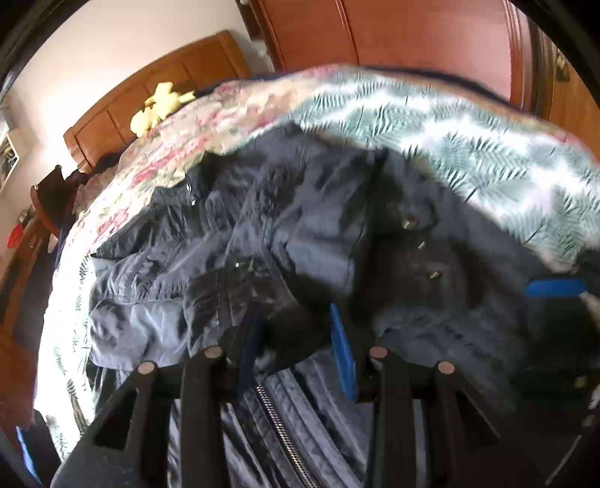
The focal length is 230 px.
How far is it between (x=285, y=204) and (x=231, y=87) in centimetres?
136.7

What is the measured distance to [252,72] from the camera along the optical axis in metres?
1.406

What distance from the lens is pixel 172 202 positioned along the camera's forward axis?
0.386 m

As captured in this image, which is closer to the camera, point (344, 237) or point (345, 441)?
point (345, 441)

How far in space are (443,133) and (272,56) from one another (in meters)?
1.424

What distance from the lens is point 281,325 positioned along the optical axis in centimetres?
12.2

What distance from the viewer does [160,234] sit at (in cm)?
33.2

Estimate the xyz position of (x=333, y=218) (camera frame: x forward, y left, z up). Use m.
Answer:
(0.196, -0.031, 0.027)

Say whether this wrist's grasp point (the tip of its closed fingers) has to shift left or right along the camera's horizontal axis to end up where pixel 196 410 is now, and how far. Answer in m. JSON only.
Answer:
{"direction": "left", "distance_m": 0.028}

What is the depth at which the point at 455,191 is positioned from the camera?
225mm

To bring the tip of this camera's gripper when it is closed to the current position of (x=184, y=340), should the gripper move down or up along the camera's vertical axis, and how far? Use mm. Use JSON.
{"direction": "down", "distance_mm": 53}

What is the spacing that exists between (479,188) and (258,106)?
2.345 feet

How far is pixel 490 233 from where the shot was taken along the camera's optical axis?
0.555 feet

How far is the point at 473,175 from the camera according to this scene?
0.748ft

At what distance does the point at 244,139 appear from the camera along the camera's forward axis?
1.677ft

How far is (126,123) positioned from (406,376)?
1.826 metres

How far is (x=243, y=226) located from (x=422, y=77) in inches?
23.20

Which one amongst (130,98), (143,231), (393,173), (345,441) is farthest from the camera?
(130,98)

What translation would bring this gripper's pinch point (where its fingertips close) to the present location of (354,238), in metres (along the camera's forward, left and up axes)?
(0.048, -0.045, 0.043)

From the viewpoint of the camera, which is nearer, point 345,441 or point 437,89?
point 345,441

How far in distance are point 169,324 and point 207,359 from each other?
176 mm

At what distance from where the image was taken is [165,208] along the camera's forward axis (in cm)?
37.9

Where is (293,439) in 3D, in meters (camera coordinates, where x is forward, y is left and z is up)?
(0.118, 0.003, -0.129)

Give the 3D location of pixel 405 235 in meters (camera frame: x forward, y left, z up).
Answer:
(0.197, -0.100, 0.013)

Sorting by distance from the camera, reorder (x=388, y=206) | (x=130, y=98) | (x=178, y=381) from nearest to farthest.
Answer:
(x=178, y=381)
(x=388, y=206)
(x=130, y=98)

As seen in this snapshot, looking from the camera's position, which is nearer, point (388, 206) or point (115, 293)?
point (388, 206)

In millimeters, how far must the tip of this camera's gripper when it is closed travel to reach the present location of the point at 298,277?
52
